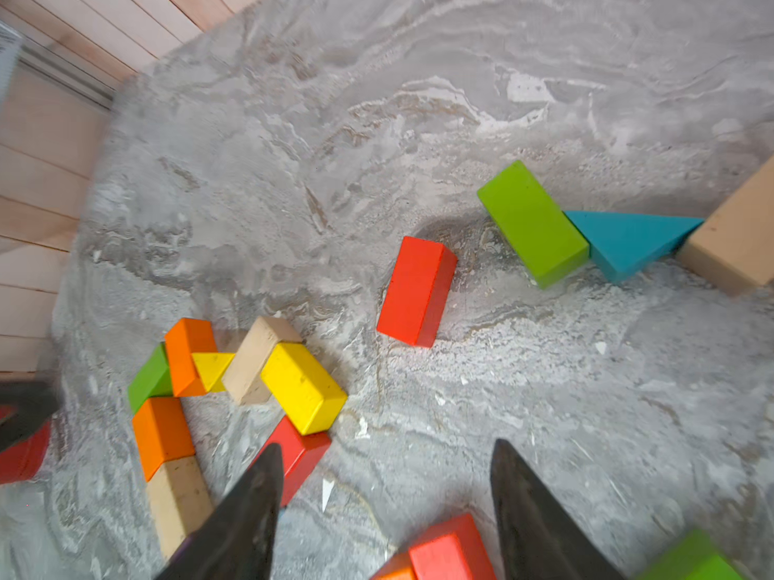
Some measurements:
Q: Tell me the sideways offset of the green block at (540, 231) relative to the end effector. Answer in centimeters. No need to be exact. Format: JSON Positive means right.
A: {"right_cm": 8}
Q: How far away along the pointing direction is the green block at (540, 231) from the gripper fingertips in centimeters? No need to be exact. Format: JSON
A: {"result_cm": 11}
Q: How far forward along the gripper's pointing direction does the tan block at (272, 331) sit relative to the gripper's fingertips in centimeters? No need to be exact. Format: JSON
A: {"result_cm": 15}
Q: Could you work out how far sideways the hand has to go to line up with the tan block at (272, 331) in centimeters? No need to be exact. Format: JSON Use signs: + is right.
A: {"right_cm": -9}
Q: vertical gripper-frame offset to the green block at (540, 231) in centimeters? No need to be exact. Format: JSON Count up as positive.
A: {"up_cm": 2}
